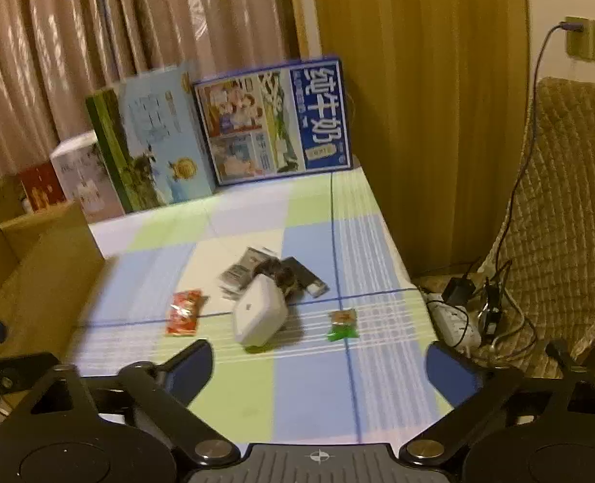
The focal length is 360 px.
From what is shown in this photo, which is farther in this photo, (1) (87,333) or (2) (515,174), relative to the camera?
(2) (515,174)

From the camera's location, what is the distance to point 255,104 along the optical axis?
2.136ft

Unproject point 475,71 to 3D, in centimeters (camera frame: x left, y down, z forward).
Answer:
(-40.7, -40.2, 70.0)

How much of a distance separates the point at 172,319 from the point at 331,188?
0.376 metres

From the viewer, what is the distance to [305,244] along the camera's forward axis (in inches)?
20.81

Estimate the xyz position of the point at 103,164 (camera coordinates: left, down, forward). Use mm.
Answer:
(403, -161, 660)

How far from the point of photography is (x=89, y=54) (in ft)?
4.290

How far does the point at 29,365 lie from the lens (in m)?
0.149

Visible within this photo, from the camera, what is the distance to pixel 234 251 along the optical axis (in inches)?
21.40

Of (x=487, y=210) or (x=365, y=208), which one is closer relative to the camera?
(x=365, y=208)

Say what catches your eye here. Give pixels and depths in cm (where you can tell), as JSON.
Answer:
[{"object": "red packet", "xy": [183, 312], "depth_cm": 42.9}, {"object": "checked table", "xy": [311, 388], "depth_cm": 32.6}, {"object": "dark wrappers", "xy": [267, 272]}, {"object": "white cube", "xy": [258, 314], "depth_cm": 35.8}]

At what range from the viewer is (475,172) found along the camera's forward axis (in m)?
0.842

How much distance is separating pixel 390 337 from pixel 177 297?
0.881 ft

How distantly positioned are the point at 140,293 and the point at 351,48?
616 millimetres

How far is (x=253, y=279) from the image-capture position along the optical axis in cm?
44.3

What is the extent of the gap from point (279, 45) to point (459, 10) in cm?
92.9

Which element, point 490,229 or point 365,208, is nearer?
point 365,208

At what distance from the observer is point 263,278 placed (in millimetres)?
394
